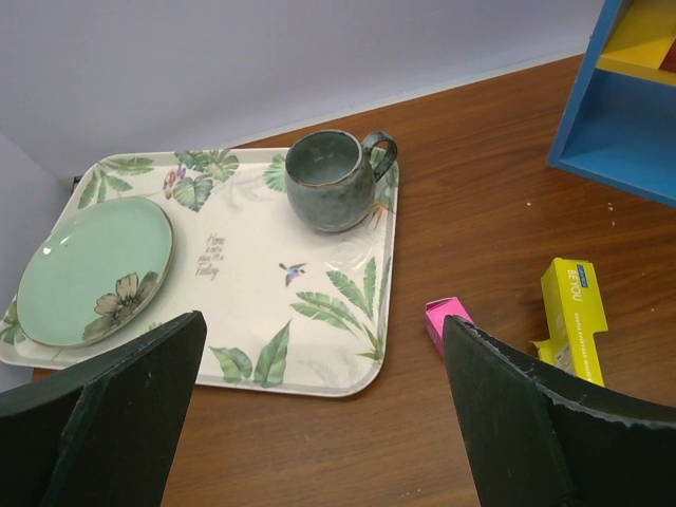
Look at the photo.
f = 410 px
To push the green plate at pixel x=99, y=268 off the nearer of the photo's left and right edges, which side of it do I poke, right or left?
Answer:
Right
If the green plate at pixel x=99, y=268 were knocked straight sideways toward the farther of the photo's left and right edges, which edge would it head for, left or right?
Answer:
Right
